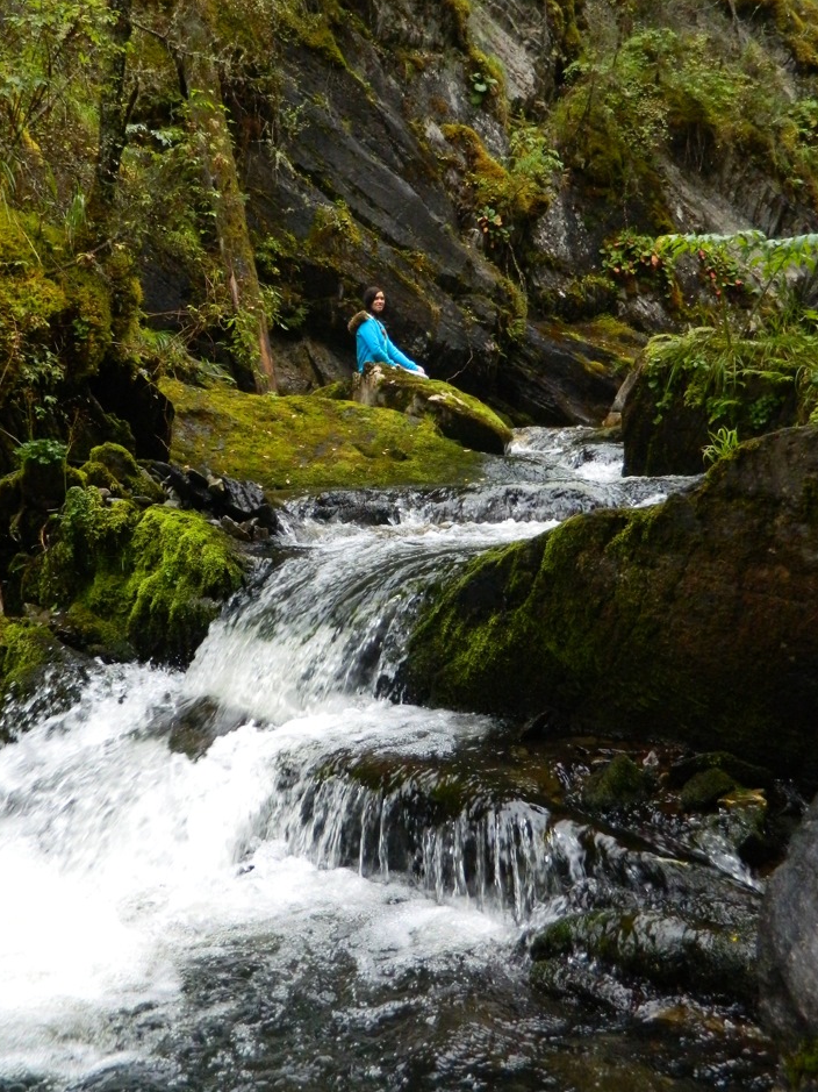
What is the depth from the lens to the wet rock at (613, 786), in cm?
375.4
